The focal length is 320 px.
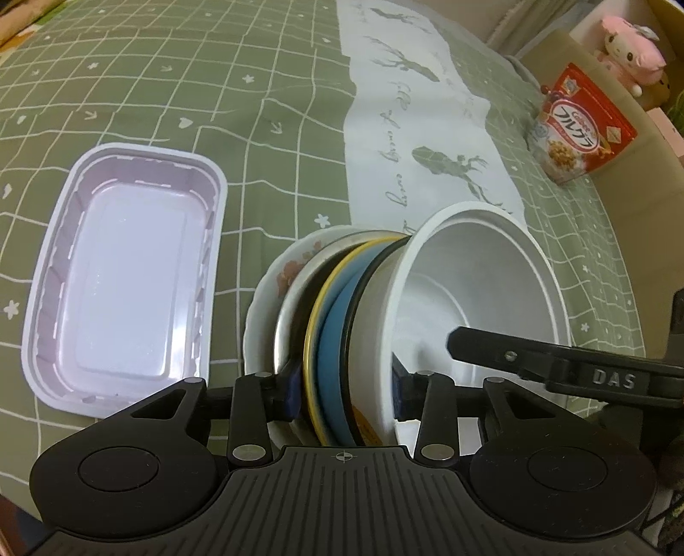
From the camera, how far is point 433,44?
0.588 meters

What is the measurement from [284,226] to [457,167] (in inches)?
10.50

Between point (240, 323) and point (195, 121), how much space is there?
0.638 ft

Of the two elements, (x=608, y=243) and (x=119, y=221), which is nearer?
(x=119, y=221)

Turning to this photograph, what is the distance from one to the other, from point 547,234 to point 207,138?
504 millimetres

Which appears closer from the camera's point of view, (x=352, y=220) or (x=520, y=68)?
(x=352, y=220)

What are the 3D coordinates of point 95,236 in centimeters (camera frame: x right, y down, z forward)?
(-17.6, -3.2, 17.3)

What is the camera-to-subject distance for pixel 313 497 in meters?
0.048

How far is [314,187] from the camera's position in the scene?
0.276 metres

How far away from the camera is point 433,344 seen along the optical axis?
0.182m

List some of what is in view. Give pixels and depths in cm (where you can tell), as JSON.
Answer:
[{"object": "pink plush toy", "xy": [633, 56]}, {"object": "metal dish", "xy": [287, 325]}, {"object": "blue yellow-rimmed dish", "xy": [331, 342]}, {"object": "white bowl", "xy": [483, 291], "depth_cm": 17.7}, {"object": "empty white rectangular tray", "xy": [124, 278], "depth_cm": 17.6}, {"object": "red cereal box", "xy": [582, 124], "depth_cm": 49.1}]

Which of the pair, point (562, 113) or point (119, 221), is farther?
point (562, 113)

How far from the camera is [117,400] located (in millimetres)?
150

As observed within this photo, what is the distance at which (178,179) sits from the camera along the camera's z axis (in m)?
0.202

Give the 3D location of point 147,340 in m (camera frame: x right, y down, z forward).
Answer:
(-0.124, 0.037, 0.172)

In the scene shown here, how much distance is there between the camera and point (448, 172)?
1.225 ft

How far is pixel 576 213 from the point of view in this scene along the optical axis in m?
0.559

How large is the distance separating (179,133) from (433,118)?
13.77 inches
